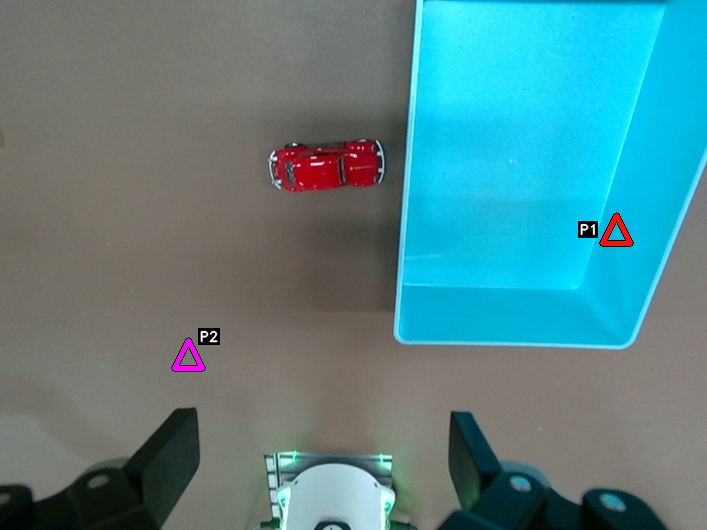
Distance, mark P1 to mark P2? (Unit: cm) 53.4
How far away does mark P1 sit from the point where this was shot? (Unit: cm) 44.3
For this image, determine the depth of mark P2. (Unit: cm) 56.6
